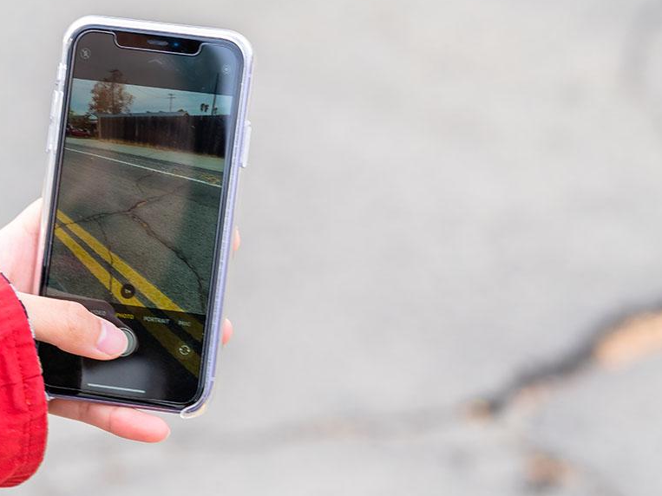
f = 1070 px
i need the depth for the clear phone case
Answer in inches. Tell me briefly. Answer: About 15.9 in from the camera.
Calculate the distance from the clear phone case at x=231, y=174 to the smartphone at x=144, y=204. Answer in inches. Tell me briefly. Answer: Roughly 1.3 in in a straight line.
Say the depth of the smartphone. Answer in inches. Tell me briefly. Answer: The depth is 15.9 in.
